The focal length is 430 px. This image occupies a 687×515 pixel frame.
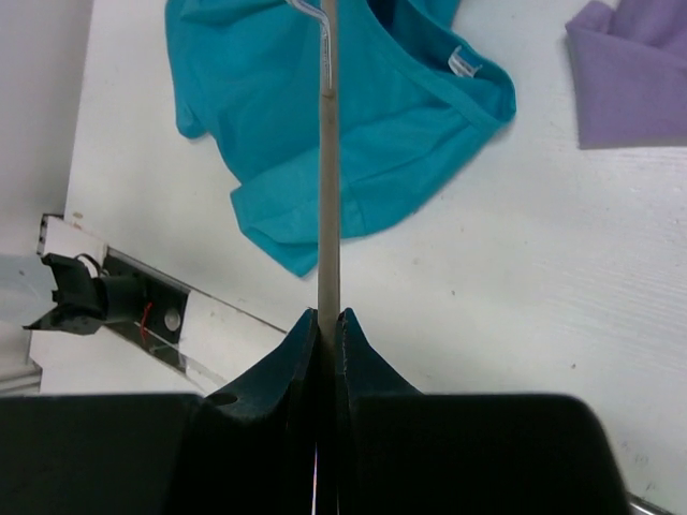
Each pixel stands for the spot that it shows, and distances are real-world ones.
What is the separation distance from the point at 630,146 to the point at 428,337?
0.693ft

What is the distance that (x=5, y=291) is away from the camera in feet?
1.38

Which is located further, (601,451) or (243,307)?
(243,307)

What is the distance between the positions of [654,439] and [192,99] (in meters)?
0.55

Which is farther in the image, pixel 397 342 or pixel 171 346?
pixel 171 346

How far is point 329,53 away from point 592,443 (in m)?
0.15

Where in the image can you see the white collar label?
(462, 62)

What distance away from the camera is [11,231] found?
0.73 m

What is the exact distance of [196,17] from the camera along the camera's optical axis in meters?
0.51

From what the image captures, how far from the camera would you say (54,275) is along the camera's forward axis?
0.47 metres

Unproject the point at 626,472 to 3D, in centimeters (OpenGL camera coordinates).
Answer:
(20.0, -15.1, -29.9)

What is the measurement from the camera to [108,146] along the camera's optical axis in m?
0.65

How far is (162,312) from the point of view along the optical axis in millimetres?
572

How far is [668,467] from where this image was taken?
0.943ft

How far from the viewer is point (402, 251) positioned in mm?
388

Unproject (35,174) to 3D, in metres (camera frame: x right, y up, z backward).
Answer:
(-0.537, 0.150, -0.727)

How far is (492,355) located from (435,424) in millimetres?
342

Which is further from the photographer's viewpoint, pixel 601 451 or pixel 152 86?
pixel 152 86
